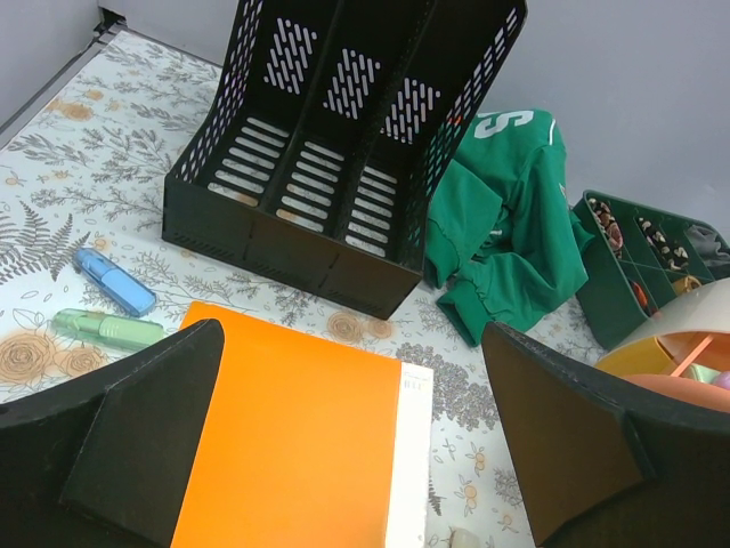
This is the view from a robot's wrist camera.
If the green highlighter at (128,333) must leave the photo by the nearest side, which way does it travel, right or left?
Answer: left
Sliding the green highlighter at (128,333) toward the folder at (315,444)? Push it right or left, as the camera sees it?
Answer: right
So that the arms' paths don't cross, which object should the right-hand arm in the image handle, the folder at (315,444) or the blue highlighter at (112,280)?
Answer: the folder
